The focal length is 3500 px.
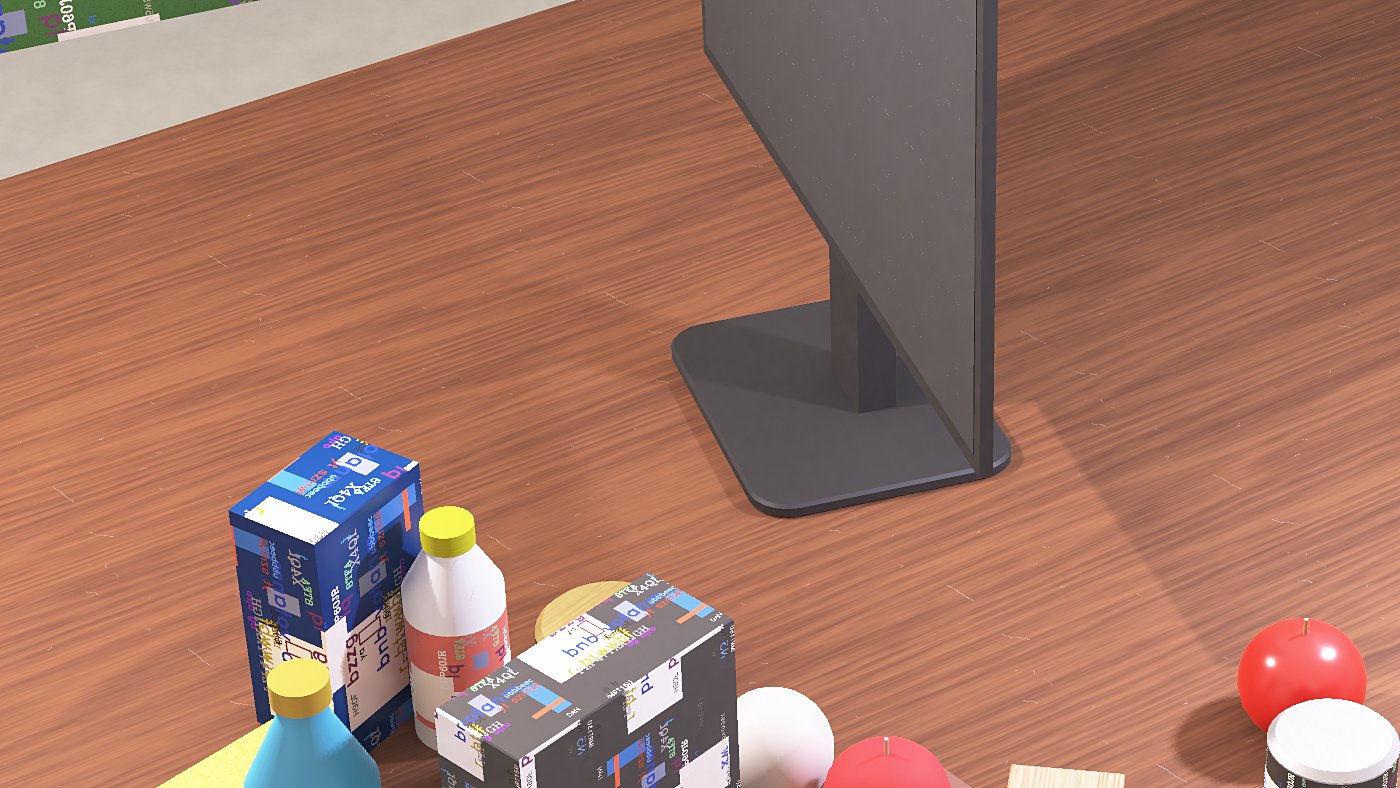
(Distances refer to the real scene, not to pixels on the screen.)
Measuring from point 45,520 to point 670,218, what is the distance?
514 millimetres

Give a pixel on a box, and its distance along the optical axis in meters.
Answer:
(333, 577), 1.884 meters

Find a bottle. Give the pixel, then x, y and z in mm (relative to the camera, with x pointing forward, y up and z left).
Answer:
(451,615), at (1906, -121, 135)

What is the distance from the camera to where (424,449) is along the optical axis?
2.215 meters

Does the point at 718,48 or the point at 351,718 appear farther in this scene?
the point at 718,48

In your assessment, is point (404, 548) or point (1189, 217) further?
point (1189, 217)

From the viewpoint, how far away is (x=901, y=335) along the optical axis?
2.048 m

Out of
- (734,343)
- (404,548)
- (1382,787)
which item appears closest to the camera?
(1382,787)

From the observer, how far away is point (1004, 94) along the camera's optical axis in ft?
8.439

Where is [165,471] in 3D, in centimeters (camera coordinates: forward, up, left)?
(220.5, -4.9, 33.7)

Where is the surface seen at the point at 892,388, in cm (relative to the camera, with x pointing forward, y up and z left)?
(220.9, 0.3, -12.1)

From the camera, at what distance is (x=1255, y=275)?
2.350 metres

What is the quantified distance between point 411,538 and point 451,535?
4.7cm

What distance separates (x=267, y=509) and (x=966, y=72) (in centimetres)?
44.2

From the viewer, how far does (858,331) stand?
2178mm

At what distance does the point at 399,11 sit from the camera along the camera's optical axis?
165.14 inches

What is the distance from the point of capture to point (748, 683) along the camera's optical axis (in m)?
2.004

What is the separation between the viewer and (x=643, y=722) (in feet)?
5.553

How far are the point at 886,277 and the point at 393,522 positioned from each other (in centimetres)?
34.0
